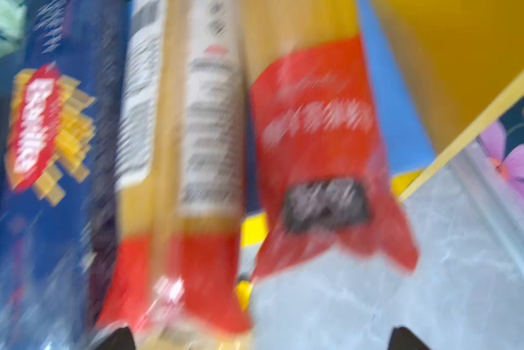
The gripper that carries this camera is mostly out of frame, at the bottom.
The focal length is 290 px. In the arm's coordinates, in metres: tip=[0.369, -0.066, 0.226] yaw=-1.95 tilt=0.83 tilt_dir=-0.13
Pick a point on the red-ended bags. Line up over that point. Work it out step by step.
Red-ended bags: pixel (314, 129)
Spot straight below the gripper: (310, 301)
Gap right in the picture ≈ 0.023 m
Gap up in the picture ≈ 0.077 m
Picture right, in the arm's axes = (cos(yaw), sin(yaw)) = (cos(-1.95), sin(-1.95)) = (-0.370, -0.929)
Picture up, in the arm's axes = (-sin(yaw), cos(yaw)) = (0.929, -0.370)
Move = gap right × picture right + gap up × picture up = 0.023 × (-0.370, -0.929) + 0.077 × (0.929, -0.370) = (0.063, -0.050) m
New position = tip + move = (0.369, -0.066) + (0.063, -0.050) = (0.432, -0.116) m
Distance to move = √(0.063² + (-0.050)²) = 0.080 m
Lined up before the move (within 0.02 m)? 0.080 ≥ 0.02, so no
